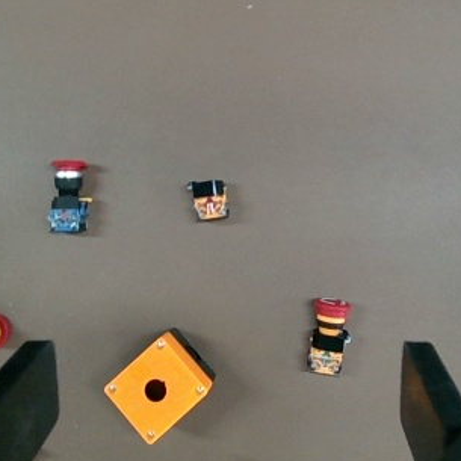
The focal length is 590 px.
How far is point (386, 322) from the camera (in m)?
0.63
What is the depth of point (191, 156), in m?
0.66
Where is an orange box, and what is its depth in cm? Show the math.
Pixel: (157, 389)
Opposite edges: (126, 417), (196, 353)
Apparent size = √((196 − 126)² + (417 − 353)²) = 95 px
Actual size ≈ 8.9 cm
Depth = focal length × actual size ÷ apparent size = 590 × 8.9 ÷ 95 = 55.3 cm
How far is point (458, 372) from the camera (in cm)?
62.1
